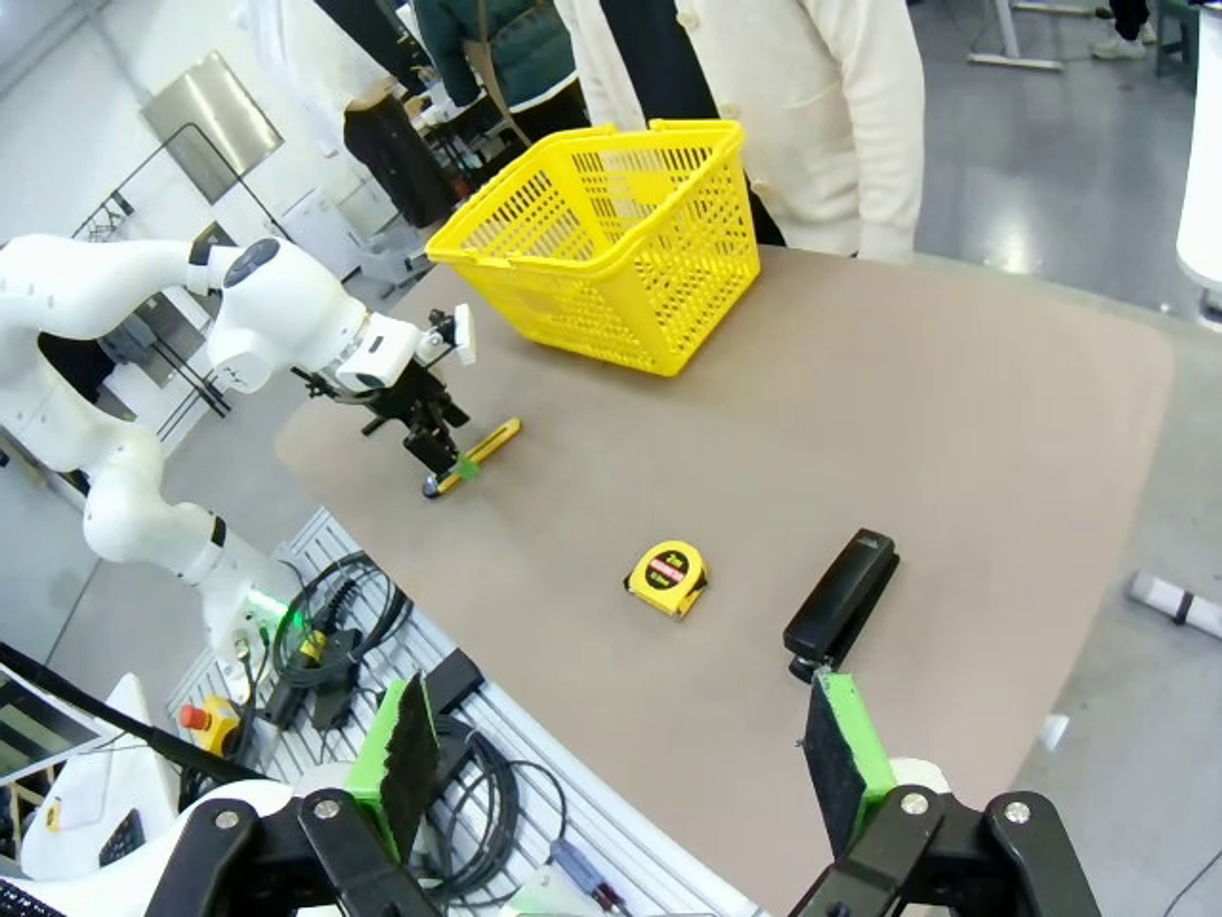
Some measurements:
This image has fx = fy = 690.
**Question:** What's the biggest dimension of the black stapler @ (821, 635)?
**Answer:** 11.8 cm

